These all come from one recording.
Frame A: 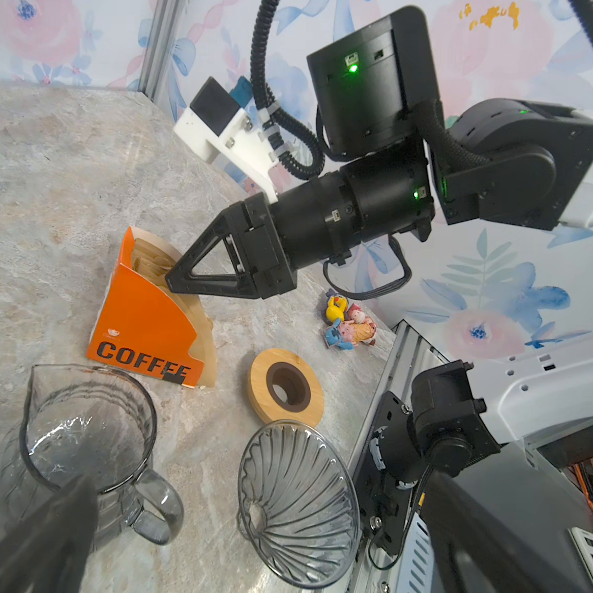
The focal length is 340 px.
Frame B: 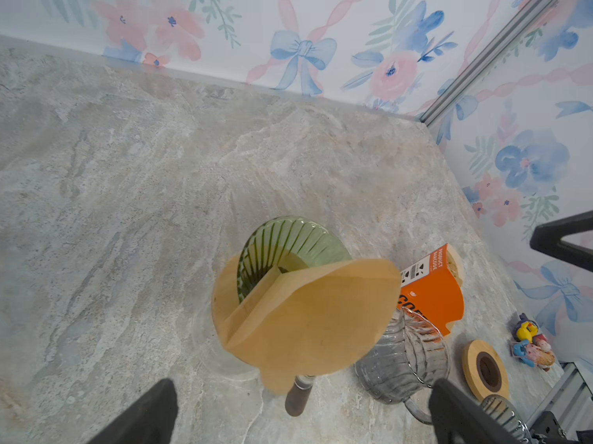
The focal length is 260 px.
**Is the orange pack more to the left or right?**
right

